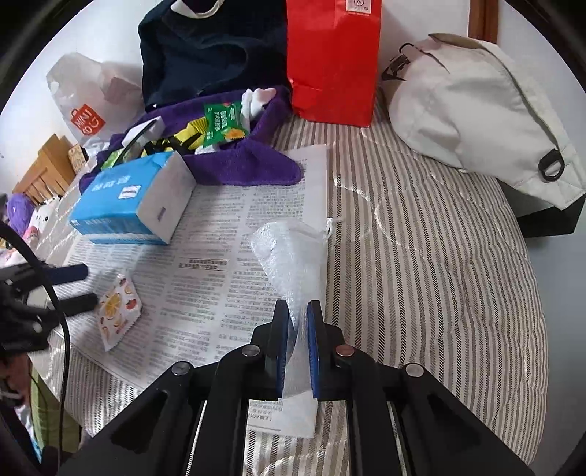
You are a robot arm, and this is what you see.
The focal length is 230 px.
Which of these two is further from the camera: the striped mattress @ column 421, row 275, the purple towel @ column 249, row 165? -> the purple towel
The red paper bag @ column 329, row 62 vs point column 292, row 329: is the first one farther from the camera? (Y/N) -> Y
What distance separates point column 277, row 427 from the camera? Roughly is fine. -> 11 cm
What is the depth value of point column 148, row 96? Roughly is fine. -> 35 cm
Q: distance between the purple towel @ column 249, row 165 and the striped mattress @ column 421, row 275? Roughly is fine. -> 19 cm
